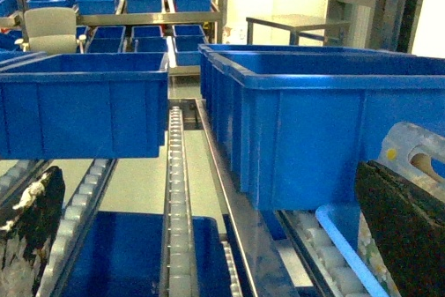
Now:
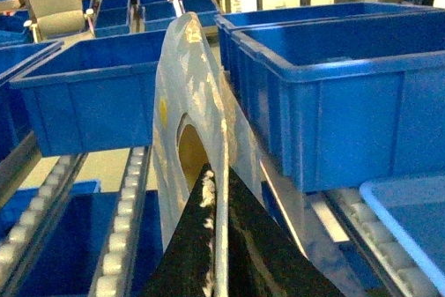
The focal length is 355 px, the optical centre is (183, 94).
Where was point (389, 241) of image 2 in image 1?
[341, 266]
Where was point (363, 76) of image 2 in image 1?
[323, 90]
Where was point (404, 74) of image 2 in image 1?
[365, 93]
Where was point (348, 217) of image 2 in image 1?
[303, 242]
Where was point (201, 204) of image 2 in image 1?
on the gripper
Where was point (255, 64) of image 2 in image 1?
[225, 80]
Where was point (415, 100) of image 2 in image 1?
[375, 121]
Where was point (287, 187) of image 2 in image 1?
[243, 204]
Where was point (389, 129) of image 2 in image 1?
[348, 149]
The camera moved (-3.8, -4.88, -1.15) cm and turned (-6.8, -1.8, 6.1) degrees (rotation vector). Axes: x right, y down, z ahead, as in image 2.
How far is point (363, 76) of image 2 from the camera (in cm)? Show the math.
Match in image 1: (323, 90)
Lens distortion: small
Corrected for the turn = (323, 90) rotated by (6.8, 1.8, -6.1) degrees = (334, 31)
Parallax in y = 31 - 76 = -45 px
Pixels from centre = 31 - 94 = -63 px
Depth = (focal length * move down - pixels from centre * move ahead) / parallax = (355 * (-4.88) - (-63) * (-1.15)) / (-45) = (-1732.4 - 72.45) / (-45) = -1804.85 / (-45) = 40.1 cm
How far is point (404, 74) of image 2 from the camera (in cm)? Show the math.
Match in image 1: (365, 93)
Lens distortion: small
Corrected for the turn = (365, 93) rotated by (6.8, 1.8, -6.1) degrees = (378, 30)
Parallax in y = 30 - 74 = -44 px
Pixels from centre = 30 - 94 = -64 px
Depth = (focal length * move down - pixels from centre * move ahead) / parallax = (355 * (-4.88) - (-64) * (-1.15)) / (-44) = (-1732.4 - 73.6) / (-44) = -1806 / (-44) = 41.0 cm
